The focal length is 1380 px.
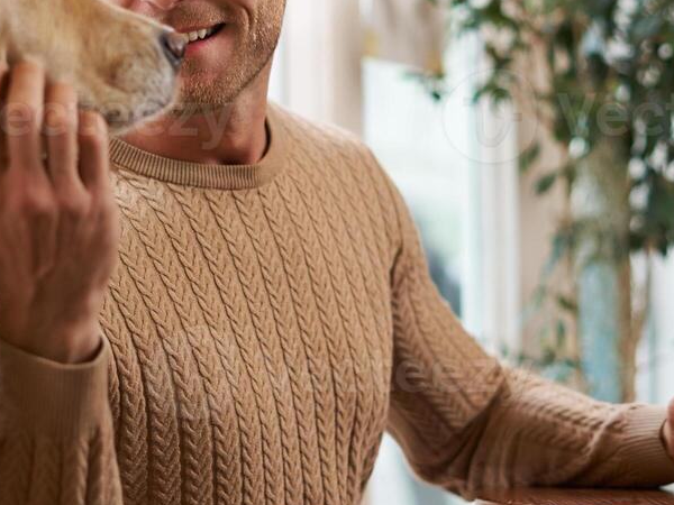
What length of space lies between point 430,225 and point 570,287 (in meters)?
0.41

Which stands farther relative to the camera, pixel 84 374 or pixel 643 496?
pixel 643 496

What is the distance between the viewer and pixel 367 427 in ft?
4.98

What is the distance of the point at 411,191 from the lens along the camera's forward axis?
2.96 metres

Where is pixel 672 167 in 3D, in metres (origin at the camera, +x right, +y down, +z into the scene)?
(0.80, -0.21, 3.34)

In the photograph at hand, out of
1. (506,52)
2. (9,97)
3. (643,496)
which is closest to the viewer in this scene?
(9,97)

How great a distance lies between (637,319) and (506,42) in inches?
26.2

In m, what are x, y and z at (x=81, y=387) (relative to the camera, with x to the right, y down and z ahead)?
(-0.19, 0.10, 1.03)

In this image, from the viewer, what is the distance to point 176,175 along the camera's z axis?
1.46m

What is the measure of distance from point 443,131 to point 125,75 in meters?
1.98

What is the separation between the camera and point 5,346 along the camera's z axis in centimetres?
100

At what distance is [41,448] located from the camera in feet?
3.43

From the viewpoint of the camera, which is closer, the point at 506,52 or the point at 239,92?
the point at 239,92

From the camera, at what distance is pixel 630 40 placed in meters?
2.85

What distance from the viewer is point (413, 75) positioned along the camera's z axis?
269 centimetres

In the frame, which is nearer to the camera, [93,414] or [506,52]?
[93,414]

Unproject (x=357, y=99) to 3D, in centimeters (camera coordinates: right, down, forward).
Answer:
(4, -29, 261)

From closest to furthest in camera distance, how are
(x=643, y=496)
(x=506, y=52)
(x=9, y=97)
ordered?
(x=9, y=97) → (x=643, y=496) → (x=506, y=52)

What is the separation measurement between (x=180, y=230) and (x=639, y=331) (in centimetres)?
183

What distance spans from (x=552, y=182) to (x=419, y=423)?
4.43 feet

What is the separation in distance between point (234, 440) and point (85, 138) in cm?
47

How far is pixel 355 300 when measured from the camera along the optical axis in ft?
5.06

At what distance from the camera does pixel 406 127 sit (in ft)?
9.55
